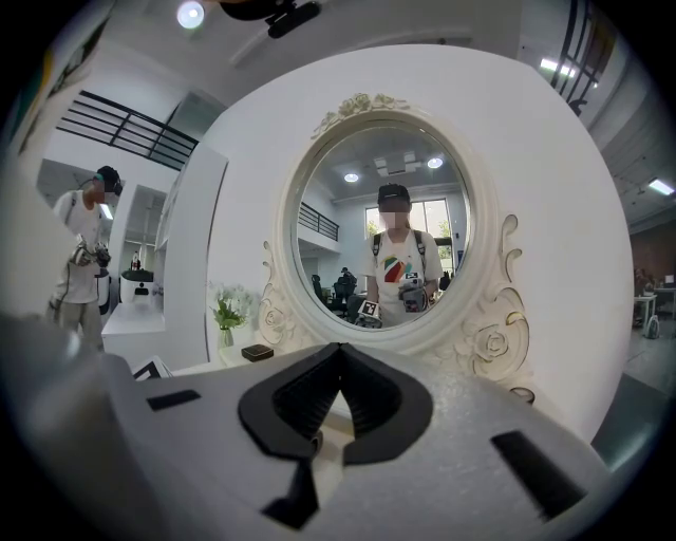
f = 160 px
(1) How far is the surface at (276, 237) from me, looking through this camera?
Solution: 44.9 centimeters
(2) The surface at (412, 182) is less than 10 centimeters from camera, true? (Y/N)
Solution: N
(3) Quick one: depth of the surface at (214, 299)?
Solution: 39.1 centimeters
(4) Please tell me whether the surface at (421, 151) or the surface at (267, 180) is farther from the camera.
Solution: the surface at (267, 180)
(5) How far apart are the surface at (266, 161) and the surface at (214, 299) in real space, point to point?
Solution: 60.6 centimeters
